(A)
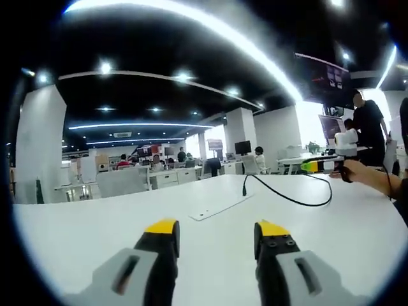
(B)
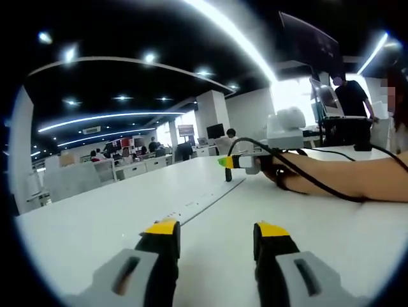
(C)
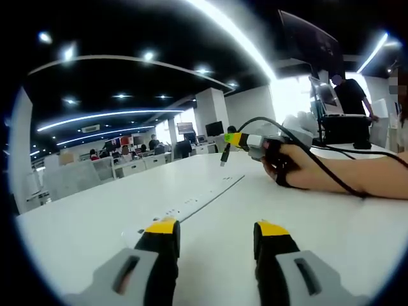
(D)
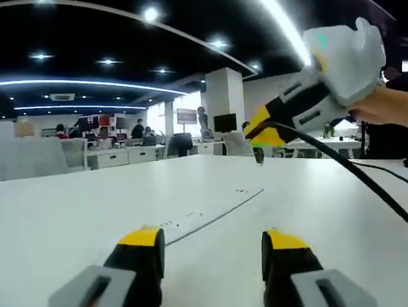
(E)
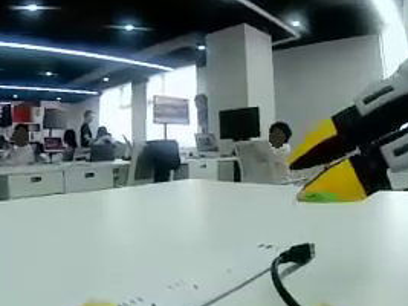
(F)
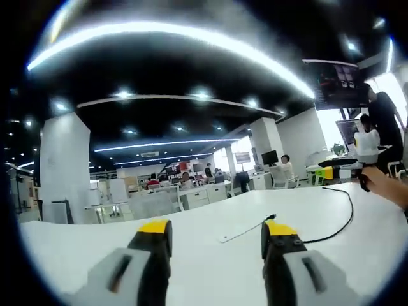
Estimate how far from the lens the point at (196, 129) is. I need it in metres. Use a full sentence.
Seen from the camera, the point at (196, 129) lies at a depth of 5.01 m.

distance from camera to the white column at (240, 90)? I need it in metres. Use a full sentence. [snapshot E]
The white column at (240, 90) has a depth from the camera of 4.30 m.

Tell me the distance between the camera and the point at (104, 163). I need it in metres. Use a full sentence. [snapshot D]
The distance between the lens and the point at (104, 163) is 1.84 m.

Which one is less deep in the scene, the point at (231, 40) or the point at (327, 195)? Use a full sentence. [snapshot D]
Checking the point at (231, 40) against the point at (327, 195), the one with less depth is the point at (327, 195).

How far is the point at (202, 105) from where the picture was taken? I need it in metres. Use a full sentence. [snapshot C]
In camera coordinates, the point at (202, 105) has a depth of 4.35 m.

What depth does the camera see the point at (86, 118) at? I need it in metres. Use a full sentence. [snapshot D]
From where the picture was taken, the point at (86, 118) is about 3.98 m away.

